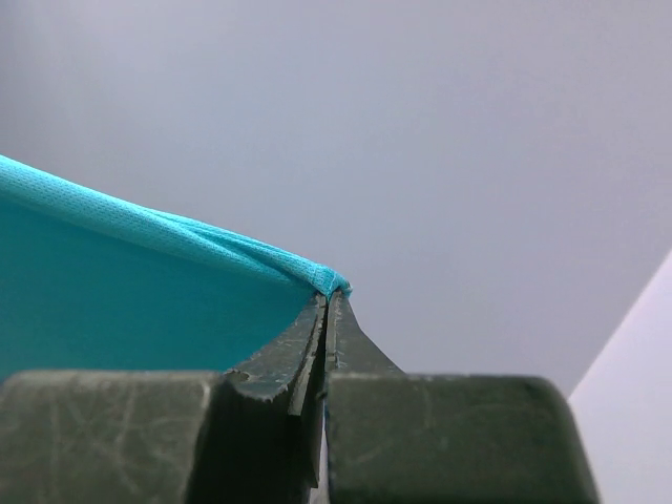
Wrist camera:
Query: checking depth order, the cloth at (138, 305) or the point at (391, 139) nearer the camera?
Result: the cloth at (138, 305)
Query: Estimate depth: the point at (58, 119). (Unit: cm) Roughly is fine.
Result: about 72 centimetres
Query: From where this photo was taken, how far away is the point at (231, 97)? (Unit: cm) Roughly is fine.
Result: about 61 centimetres
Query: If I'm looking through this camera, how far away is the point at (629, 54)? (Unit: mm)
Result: about 462 millimetres
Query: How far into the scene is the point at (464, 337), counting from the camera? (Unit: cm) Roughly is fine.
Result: about 64 centimetres
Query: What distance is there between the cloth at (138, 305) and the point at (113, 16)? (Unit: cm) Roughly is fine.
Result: about 66 centimetres
